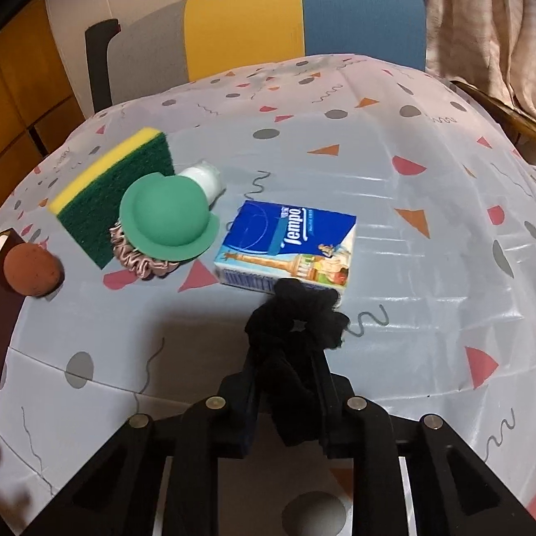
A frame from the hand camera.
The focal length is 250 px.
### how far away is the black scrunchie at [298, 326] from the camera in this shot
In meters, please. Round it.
Looks like 0.11 meters.

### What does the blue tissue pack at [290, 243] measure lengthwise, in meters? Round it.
0.07 meters or so.

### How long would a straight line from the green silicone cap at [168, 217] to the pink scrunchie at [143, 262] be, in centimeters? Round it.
Just about 3 centimeters.

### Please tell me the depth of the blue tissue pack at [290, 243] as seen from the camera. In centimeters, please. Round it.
14 centimeters or so.

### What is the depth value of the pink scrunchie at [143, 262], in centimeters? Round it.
Depth: 15 centimeters.

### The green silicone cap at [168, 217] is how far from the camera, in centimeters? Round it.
15 centimeters, roughly.

